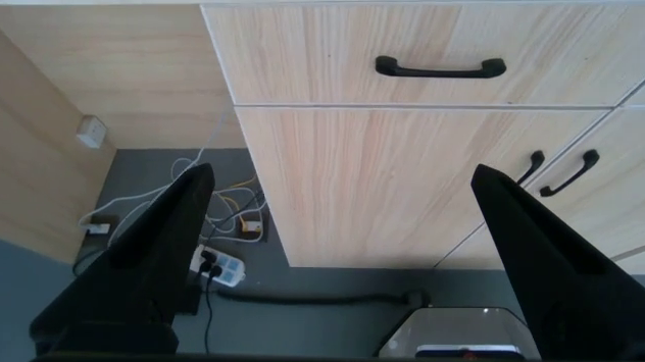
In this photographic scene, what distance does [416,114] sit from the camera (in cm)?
41.0

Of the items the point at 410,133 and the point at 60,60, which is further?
the point at 60,60

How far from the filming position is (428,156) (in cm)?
48.9

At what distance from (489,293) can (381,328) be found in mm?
346

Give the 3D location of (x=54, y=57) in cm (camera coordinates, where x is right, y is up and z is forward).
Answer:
(-69.0, 31.8, 88.5)

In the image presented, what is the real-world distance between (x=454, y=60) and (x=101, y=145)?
1.16m

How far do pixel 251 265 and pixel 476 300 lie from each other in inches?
26.79

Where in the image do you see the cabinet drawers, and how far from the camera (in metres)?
(439, 68), 0.349 metres

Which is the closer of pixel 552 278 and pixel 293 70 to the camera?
pixel 552 278

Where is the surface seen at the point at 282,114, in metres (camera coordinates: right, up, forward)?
(-0.047, 0.080, 0.411)

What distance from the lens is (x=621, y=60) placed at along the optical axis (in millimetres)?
340

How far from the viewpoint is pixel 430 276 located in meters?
1.03

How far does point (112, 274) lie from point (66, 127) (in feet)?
3.89

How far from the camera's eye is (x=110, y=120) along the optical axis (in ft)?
3.60

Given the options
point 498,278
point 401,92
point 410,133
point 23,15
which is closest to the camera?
point 401,92

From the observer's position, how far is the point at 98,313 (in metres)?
0.07

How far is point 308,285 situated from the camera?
1.01 meters

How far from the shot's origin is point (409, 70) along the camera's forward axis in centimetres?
33.4
